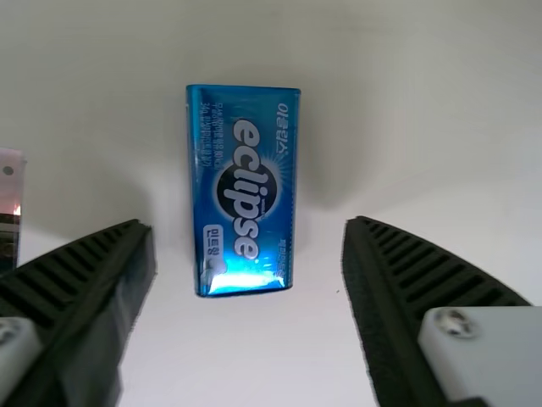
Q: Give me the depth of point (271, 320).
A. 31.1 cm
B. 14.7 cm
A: B
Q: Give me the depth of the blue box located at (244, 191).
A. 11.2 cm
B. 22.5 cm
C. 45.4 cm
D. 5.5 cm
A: A
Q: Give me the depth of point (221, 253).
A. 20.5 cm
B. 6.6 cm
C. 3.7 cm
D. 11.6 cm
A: D
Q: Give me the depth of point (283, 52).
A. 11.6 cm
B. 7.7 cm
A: A
